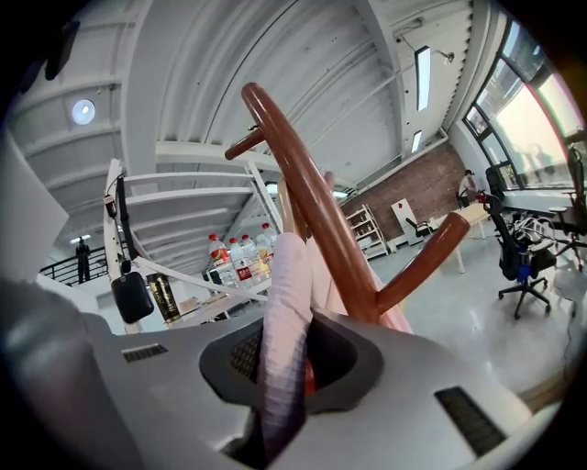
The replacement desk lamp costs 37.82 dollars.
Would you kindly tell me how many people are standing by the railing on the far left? There is one person by the railing on the far left.
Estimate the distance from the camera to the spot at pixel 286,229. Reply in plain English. I'd estimate 11.5 cm.
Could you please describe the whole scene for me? This is a wide, fisheye-style view of a large, bright indoor space with a high white ceiling and big windows on the right. A reddish-brown branching object rises in front of the grey gripper, with a white metal frame and clear bottles with red caps behind it. Office chairs, desks and a shelf can be seen further back.
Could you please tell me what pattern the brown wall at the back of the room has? A brick pattern
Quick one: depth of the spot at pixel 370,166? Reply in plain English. I'd say 373.6 cm.
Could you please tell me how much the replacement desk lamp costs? 37.82 dollars
